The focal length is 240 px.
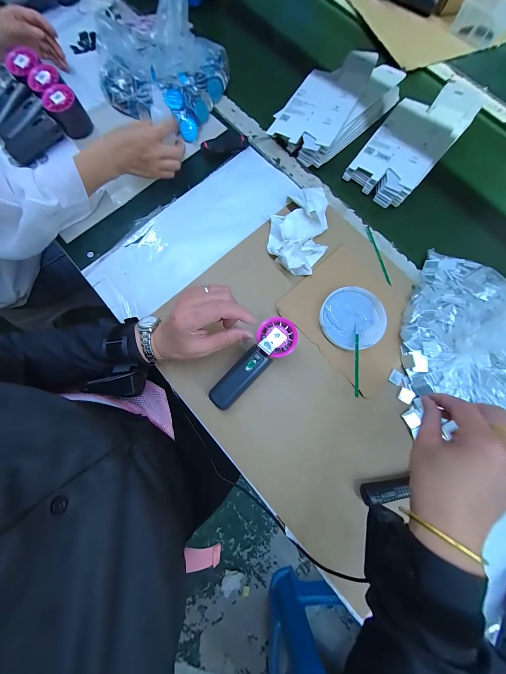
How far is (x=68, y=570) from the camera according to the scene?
0.15m

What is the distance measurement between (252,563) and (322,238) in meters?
1.19

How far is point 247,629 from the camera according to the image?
2.891 ft

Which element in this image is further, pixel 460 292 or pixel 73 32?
pixel 73 32

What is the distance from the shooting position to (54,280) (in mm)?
609

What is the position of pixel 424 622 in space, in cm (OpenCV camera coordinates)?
(13.3, 22.1, 18.4)

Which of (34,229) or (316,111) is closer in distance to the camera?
(34,229)

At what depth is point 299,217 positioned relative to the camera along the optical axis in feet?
1.31

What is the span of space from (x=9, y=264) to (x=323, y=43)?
3.482ft

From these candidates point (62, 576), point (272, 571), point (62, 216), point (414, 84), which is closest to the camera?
point (62, 576)

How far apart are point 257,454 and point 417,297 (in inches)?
14.12

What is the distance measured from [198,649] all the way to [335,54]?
6.776ft

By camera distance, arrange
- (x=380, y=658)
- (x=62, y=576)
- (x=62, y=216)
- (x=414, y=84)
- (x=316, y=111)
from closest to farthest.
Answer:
(x=62, y=576), (x=380, y=658), (x=62, y=216), (x=316, y=111), (x=414, y=84)

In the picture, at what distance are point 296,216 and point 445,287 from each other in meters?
0.27

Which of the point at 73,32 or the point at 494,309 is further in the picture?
the point at 73,32

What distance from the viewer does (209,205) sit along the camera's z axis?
17.30 inches

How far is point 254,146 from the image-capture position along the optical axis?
1.543ft

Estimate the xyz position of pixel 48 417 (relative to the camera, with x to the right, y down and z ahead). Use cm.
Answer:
(-17.5, 6.9, 20.3)

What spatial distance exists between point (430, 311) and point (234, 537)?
3.538 feet

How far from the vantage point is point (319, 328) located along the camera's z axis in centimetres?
39.3

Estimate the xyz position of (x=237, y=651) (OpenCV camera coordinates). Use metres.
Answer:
(-0.057, 1.154, 0.871)

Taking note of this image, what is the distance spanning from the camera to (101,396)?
0.31 meters

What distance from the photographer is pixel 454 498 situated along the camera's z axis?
0.20m
